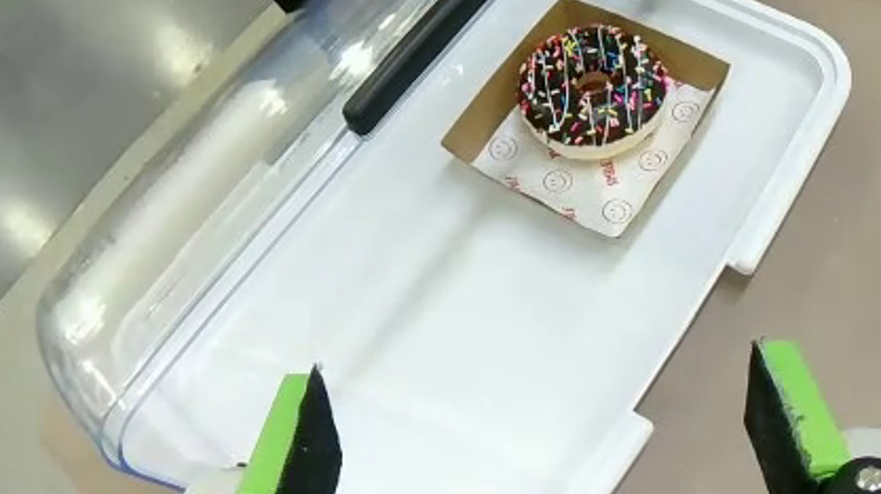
Input: Measured from the sprinkled donut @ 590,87, is the paper @ 601,195 up or down in the camera frame?
Output: down
Input: So the gripper opens to 5.3 cm. Is the sprinkled donut too wide for it?
Output: Yes.
Input: Horizontal centring check: should the paper @ 601,195 move left or right, with the camera held still?
Output: left
Input: Camera stays still; the sprinkled donut moves. Right or left to be horizontally centred?
Output: left
